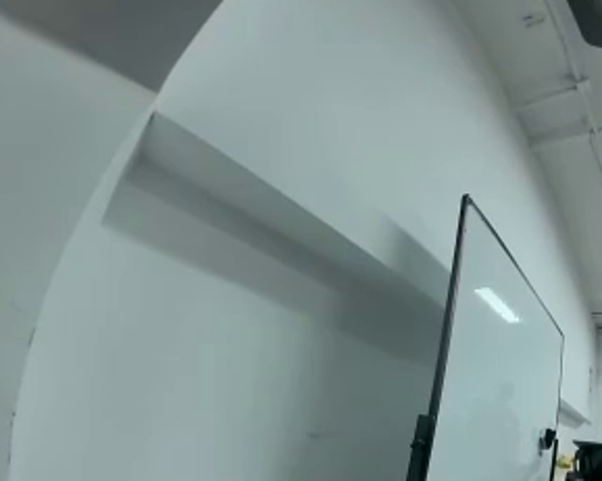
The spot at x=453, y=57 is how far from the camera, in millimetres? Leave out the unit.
1314
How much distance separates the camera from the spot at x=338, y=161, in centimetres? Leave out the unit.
72.6
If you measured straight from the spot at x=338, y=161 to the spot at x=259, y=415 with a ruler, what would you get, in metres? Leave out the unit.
0.576
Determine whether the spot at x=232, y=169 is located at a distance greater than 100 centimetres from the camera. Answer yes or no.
no
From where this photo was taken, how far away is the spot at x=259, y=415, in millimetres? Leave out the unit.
622
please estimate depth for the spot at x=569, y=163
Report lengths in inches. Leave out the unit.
72.2
